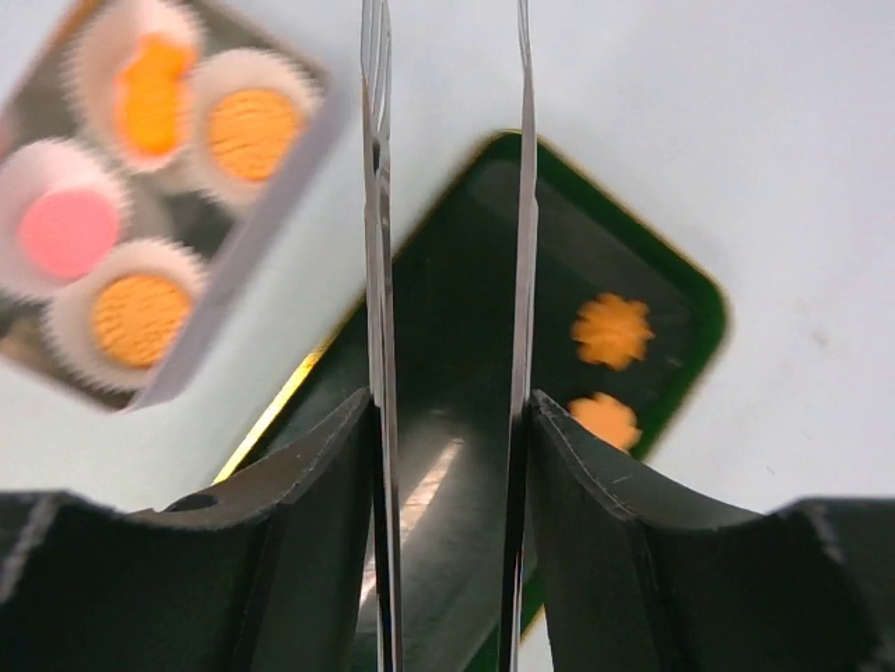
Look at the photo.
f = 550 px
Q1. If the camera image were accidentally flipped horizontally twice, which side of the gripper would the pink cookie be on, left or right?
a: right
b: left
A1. b

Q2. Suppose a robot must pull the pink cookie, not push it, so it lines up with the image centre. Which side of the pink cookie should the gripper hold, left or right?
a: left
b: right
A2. b

